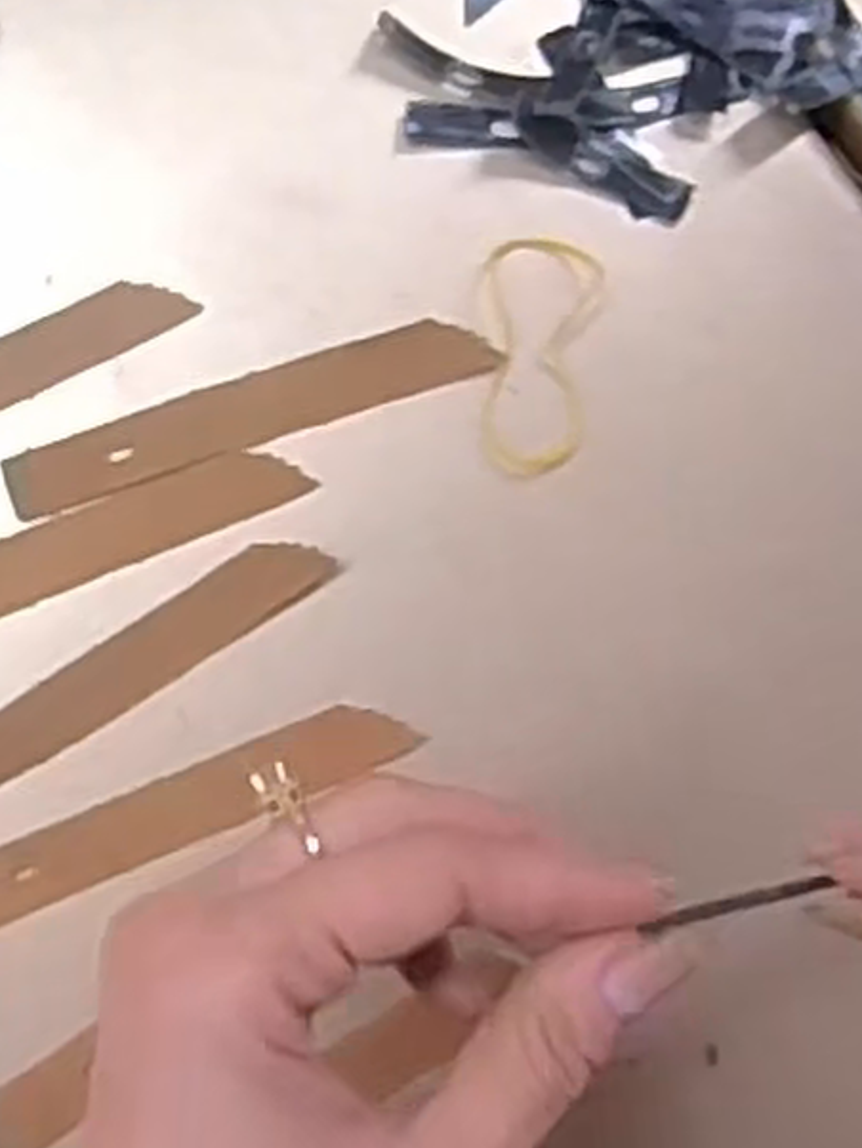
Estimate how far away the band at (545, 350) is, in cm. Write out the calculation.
Edge pixels: (532, 235), (532, 481)
Actual span ≈ 6.2 cm
Span in pixels = 481 − 235 = 246 px
Focal length ≈ 1500 px
Distance from the camera = focal length × actual span / span in pixels = 1500 × 6.2 / 246 = 37.8 cm
